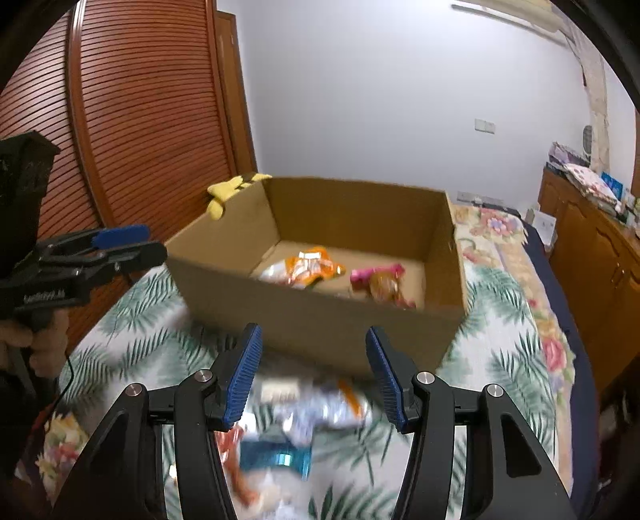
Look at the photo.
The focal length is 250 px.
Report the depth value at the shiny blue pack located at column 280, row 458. I'd say 15.7 cm.
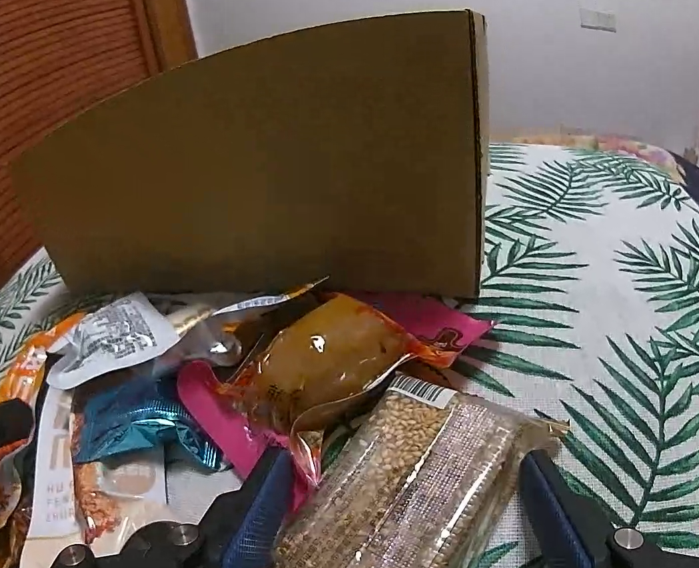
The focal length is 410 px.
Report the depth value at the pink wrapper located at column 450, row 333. I'd say 15.7 cm.
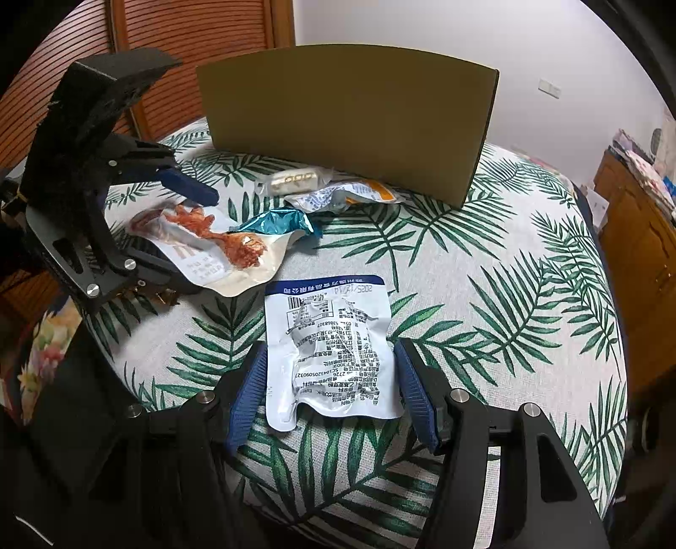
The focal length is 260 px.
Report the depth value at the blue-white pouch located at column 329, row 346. I'd say 10.9 cm.
